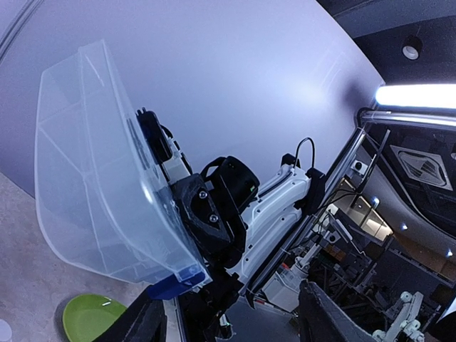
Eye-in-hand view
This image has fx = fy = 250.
**Question:** from the fingertips, is the green plate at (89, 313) under 20 centimetres away
Write 1 for yes and 0 for no.
**Answer:** 0

